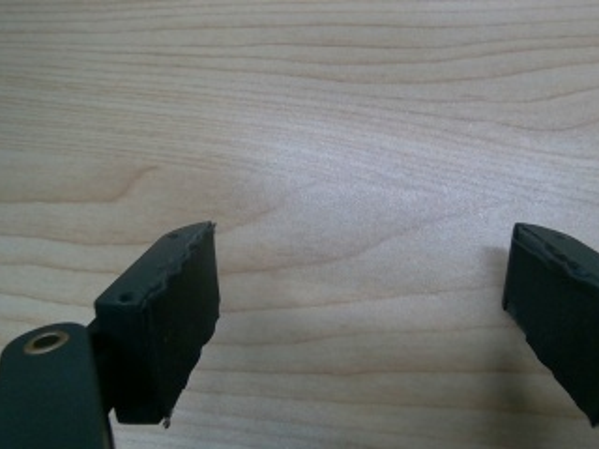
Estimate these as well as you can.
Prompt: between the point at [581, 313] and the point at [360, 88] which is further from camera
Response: point at [360, 88]

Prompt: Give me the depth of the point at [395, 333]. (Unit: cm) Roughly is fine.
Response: 11

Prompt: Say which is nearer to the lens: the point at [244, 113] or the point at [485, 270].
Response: point at [485, 270]

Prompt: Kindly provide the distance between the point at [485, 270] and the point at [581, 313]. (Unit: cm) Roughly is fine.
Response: 4

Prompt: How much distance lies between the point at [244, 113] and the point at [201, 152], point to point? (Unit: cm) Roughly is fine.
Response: 2

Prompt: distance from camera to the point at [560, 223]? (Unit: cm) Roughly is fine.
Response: 10

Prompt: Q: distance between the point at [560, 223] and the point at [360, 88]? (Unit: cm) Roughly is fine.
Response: 7

